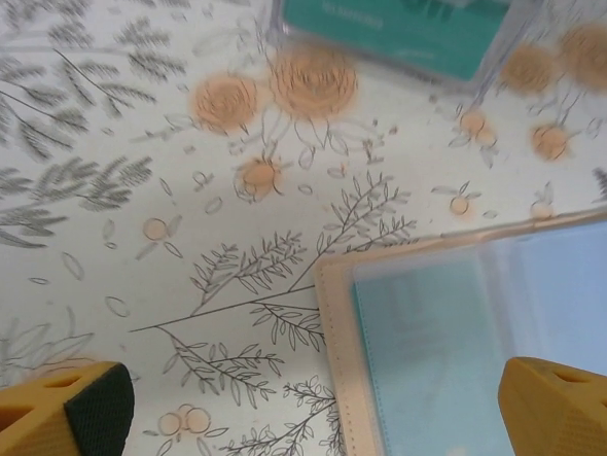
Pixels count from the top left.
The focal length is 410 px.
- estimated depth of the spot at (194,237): 0.169 m
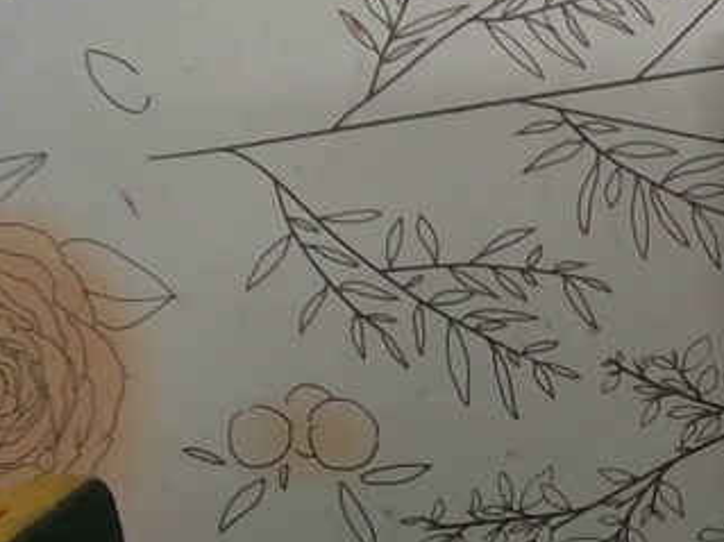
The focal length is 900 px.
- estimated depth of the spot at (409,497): 0.118 m
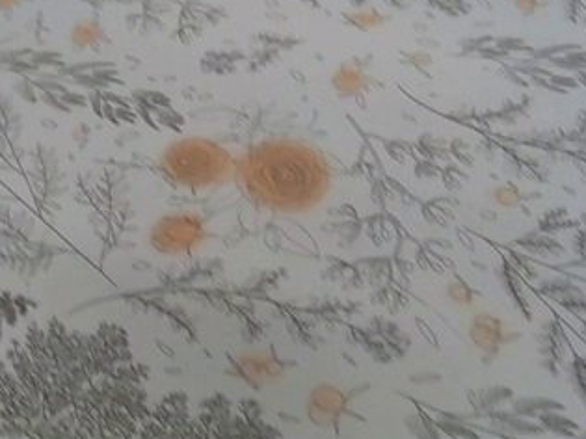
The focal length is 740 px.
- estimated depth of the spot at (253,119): 0.347 m
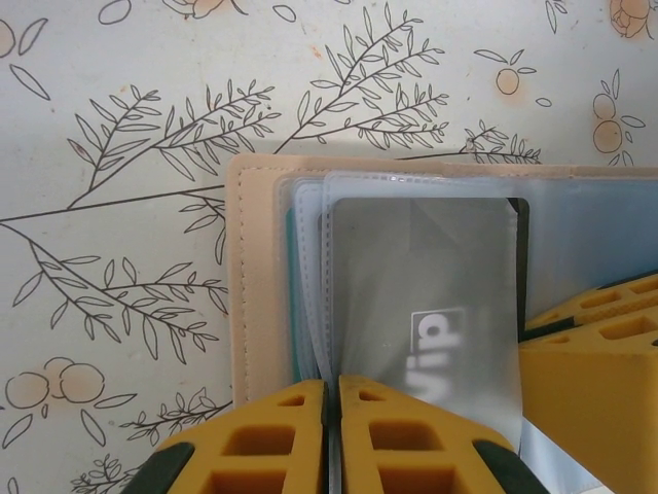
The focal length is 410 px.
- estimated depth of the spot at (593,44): 0.133 m
